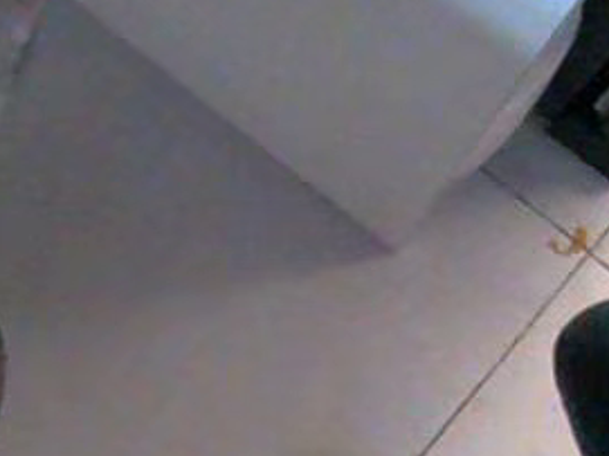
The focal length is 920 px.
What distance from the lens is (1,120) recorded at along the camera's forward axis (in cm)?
65.0

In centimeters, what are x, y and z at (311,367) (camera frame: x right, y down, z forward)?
(0.4, 9.4, 61.8)

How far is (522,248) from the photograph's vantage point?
24.99 inches

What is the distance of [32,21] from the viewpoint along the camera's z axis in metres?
0.663

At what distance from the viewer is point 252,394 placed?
0.615m

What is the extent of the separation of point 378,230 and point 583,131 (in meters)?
0.147

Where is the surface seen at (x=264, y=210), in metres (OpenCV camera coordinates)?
(-0.028, -0.012, 0.636)

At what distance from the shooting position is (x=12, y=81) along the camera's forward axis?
65.5 centimetres

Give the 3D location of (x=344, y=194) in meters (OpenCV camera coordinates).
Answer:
(0.025, -0.021, 0.590)

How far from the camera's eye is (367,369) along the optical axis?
2.030 ft

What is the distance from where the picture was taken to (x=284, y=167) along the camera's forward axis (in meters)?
0.639

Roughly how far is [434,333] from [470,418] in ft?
0.202

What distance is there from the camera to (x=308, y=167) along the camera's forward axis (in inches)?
23.32

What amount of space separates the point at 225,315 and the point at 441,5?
1.252 ft

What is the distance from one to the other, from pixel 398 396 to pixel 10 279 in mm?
281

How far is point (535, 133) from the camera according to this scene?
0.648 metres

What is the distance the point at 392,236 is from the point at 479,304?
3.17 inches

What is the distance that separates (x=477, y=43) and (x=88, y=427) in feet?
1.409
